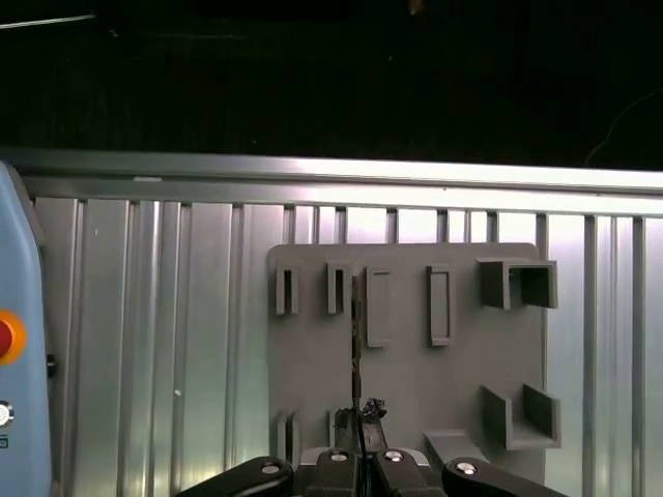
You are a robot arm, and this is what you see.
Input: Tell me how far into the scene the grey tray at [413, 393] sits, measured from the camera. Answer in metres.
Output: That's 0.307 m.
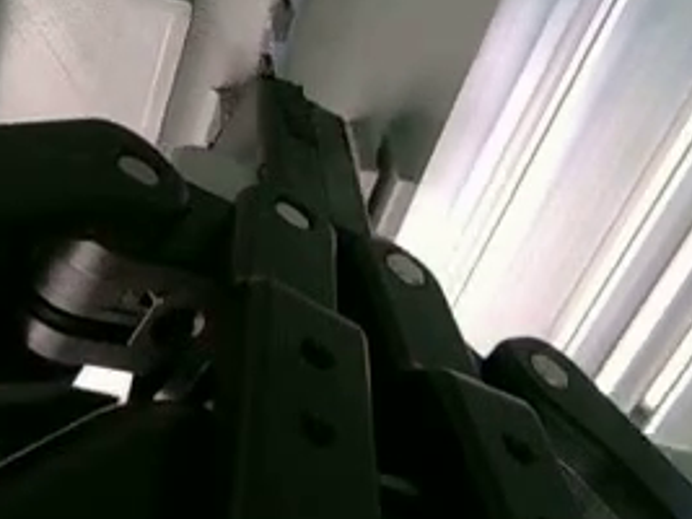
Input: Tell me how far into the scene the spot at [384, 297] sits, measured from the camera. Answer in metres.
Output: That's 0.126 m.
